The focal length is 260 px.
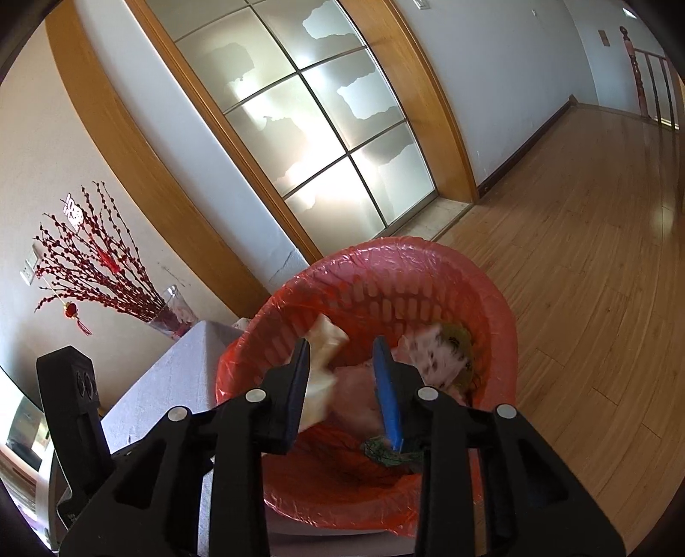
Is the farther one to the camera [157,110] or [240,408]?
[157,110]

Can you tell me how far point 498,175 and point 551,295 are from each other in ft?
3.295

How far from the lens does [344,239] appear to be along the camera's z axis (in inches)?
57.36

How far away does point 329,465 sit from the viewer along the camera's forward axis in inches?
9.89

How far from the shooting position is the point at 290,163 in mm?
1159

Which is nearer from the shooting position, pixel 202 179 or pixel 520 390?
pixel 520 390

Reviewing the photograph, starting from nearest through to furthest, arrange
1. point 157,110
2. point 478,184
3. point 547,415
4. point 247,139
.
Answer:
1. point 547,415
2. point 157,110
3. point 247,139
4. point 478,184

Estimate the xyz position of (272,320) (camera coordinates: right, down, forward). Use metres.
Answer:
(-0.085, 0.052, 0.315)

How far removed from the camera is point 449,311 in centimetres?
27.4

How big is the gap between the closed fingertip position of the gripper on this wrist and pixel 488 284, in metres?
0.128

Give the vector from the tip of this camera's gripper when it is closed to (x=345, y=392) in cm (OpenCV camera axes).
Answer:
(0.3, 9.8, 16.3)

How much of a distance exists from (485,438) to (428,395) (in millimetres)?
24

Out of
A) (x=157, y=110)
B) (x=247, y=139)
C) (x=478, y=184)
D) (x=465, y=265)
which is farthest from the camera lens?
(x=478, y=184)

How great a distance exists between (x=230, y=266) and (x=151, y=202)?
38.0 cm

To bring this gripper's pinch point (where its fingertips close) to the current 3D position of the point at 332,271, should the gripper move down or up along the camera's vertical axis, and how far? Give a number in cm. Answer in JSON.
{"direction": "up", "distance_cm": 4.5}

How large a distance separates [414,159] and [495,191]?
0.546 metres

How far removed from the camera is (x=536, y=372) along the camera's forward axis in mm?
640

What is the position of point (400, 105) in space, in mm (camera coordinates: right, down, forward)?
(334, -997, 1266)

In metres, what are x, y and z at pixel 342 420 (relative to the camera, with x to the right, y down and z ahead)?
(0.000, 0.171, 0.288)

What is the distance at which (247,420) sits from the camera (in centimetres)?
6.4

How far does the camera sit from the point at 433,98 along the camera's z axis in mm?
1042

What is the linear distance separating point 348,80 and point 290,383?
1468 mm

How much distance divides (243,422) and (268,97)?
1.305 m

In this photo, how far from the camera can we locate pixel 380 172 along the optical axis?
1.392m

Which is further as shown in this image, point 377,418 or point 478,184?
point 478,184

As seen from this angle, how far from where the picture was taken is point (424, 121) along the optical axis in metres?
1.218

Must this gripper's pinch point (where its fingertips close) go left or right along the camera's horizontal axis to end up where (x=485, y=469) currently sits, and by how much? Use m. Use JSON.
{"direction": "right", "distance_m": 0.041}
